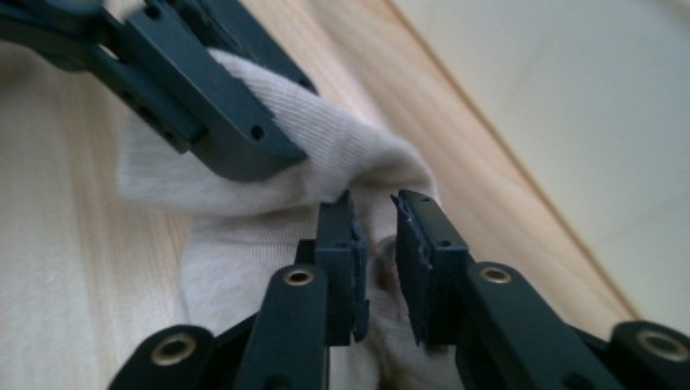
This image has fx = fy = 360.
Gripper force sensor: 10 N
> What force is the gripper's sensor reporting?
10 N
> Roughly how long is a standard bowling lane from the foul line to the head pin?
About 18 metres (60 feet)
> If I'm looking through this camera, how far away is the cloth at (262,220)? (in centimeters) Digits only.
10.7
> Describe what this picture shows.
Two dark robot grippers are at a pale beige cloth lying bunched and folded on a light wooden surface.
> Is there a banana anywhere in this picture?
No, there is no banana in the picture.
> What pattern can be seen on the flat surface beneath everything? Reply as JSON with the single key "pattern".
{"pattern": "wood grain"}
